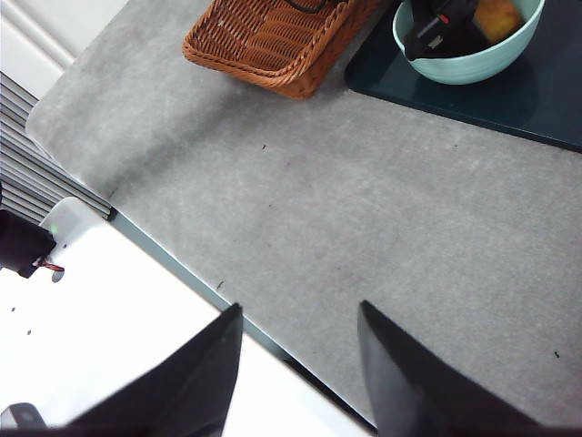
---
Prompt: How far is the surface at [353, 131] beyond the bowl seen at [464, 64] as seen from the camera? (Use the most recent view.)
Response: roughly 9.1 cm

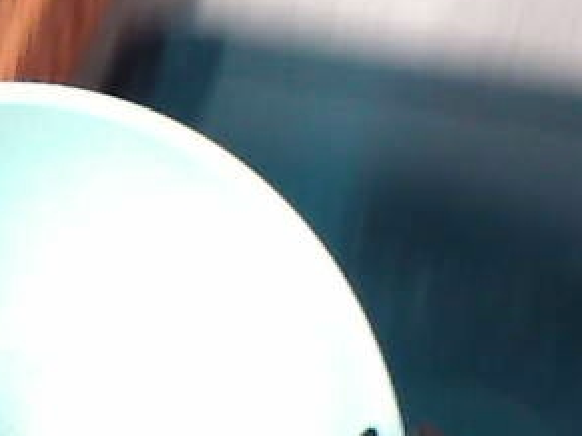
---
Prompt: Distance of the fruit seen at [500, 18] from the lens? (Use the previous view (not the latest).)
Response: roughly 33.6 cm

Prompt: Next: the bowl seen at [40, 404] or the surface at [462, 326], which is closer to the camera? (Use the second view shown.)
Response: the bowl seen at [40, 404]

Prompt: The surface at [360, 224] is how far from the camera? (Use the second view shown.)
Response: roughly 29.1 cm

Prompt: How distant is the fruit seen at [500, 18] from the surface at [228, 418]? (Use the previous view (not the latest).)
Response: roughly 39.2 cm

